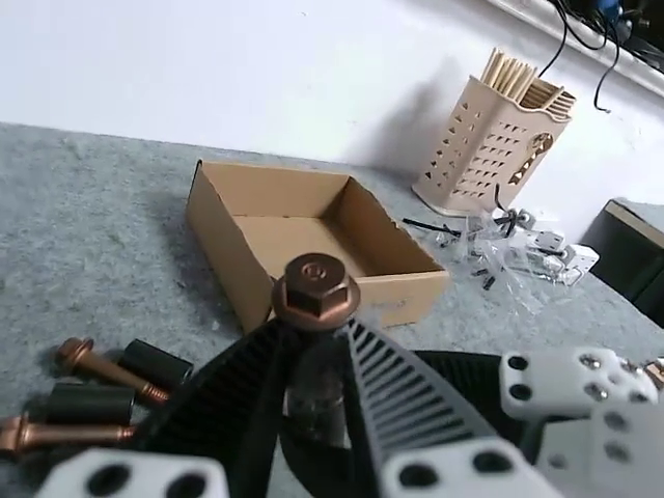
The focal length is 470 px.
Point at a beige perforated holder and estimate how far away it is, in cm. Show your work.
Pixel: (498, 135)
Opposite edges: (457, 215), (517, 103)
Size in the image = √((517 - 457)² + (215 - 103)²) = 127 px
Physical size ≈ 15.2 cm
Distance from the camera = focal length × physical size / size in the image = 470 × 15.2 / 127 = 56.3 cm
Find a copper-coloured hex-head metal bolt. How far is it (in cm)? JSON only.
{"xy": [314, 293], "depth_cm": 10.3}
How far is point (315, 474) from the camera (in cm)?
12.6
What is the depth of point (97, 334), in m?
0.253
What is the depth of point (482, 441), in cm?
7.9
